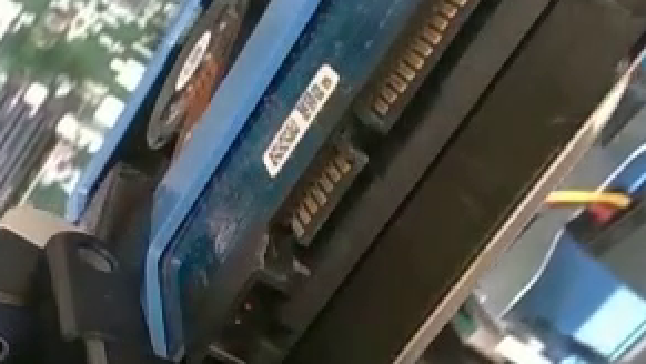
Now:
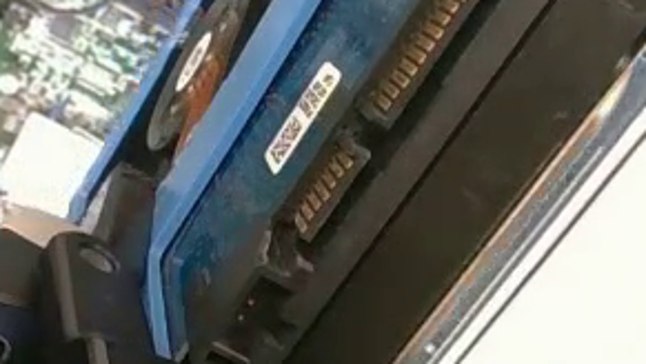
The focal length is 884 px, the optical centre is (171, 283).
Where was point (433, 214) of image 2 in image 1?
moved
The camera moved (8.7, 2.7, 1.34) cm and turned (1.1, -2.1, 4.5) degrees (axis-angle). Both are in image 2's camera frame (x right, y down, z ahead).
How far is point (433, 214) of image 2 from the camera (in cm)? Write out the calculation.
In image 1: it moved, so can't triangulate
Depth ≈ 10.3 cm
